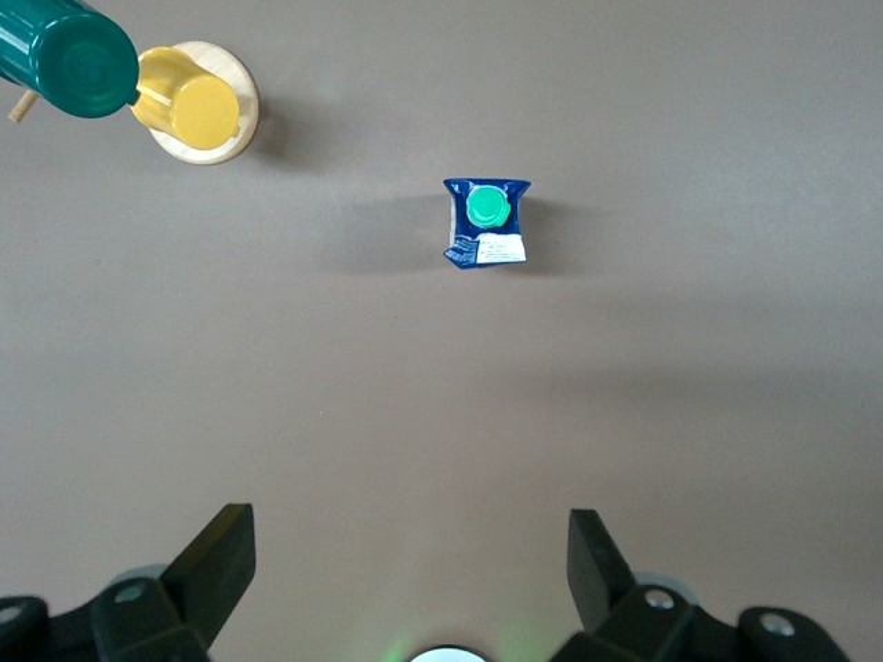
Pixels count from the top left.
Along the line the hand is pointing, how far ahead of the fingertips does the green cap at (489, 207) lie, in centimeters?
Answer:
26.9 cm.
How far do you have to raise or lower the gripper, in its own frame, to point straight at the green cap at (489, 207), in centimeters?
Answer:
14.1 cm up.
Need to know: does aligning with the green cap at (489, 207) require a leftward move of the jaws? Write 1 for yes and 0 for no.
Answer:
0
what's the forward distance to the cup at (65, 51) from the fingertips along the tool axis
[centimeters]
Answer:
19.7 cm.
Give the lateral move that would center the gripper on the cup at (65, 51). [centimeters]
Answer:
23.4 cm to the left.
